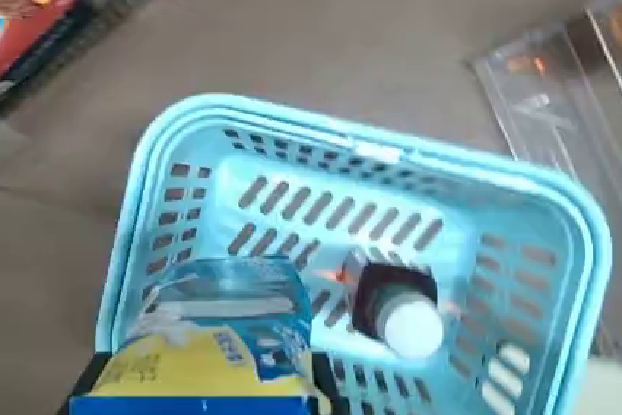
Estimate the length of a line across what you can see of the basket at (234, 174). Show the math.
Real size ≈ 32.0 cm
Edge pixels: (118, 226), (590, 344)
Size in the image = sqrt((590 - 118)^2 + (344 - 226)^2) = 487 px
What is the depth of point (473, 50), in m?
0.54
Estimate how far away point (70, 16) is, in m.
0.52
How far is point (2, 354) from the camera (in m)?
0.59
